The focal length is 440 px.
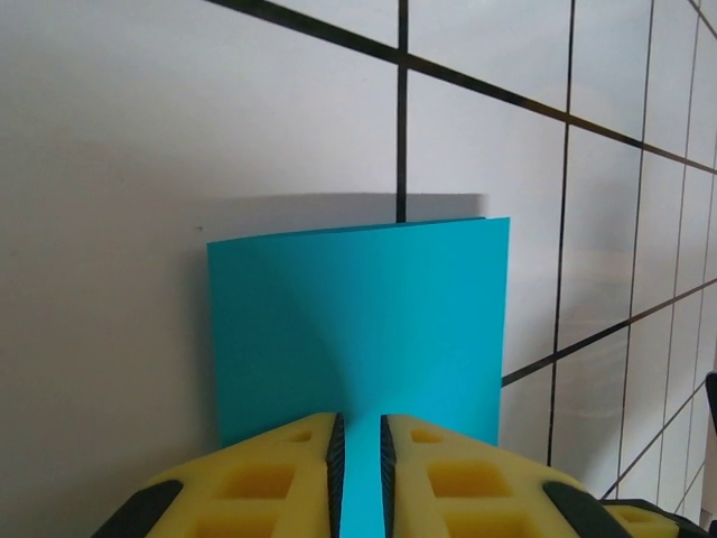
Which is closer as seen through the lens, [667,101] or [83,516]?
[83,516]

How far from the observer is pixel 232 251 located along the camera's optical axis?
0.08 meters

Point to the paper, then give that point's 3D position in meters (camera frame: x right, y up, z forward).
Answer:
(359, 325), at (0.001, -0.012, 0.100)

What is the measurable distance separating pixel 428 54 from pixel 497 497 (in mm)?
107

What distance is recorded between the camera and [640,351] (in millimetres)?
278

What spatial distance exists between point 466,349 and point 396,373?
0.03 m

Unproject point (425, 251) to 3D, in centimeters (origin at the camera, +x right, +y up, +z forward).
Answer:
(1.7, 0.5, 11.2)

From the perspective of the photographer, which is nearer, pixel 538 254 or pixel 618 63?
pixel 538 254

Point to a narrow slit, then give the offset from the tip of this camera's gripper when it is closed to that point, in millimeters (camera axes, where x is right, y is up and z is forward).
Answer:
(375, 229), offset (3, 44, 7)

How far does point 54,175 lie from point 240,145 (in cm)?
3.2

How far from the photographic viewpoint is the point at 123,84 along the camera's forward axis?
0.233ft

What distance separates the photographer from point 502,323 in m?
0.14

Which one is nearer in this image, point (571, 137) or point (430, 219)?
point (430, 219)

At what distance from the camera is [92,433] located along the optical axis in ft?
0.24

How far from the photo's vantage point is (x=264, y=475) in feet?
0.23

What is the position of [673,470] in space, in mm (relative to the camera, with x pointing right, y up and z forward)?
(270, -169, 373)

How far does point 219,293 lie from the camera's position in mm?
79

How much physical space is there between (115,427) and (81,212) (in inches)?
1.43

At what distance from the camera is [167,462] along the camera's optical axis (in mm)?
81
